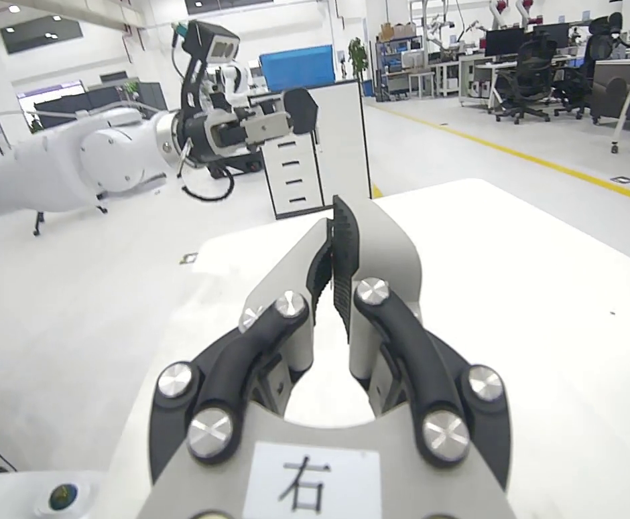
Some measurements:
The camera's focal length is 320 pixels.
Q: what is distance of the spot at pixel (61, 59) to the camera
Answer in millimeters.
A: It's about 5305 mm away.
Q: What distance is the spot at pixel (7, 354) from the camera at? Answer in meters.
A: The camera is 1.654 m from the spot at pixel (7, 354).
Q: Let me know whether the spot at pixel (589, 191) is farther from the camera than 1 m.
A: Yes
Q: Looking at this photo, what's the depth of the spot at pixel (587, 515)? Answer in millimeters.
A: Around 191 mm.
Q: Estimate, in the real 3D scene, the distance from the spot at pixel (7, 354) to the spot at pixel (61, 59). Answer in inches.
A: My estimate is 252.8 in.
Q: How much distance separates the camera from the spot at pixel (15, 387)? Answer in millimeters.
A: The spot at pixel (15, 387) sits about 1430 mm away.
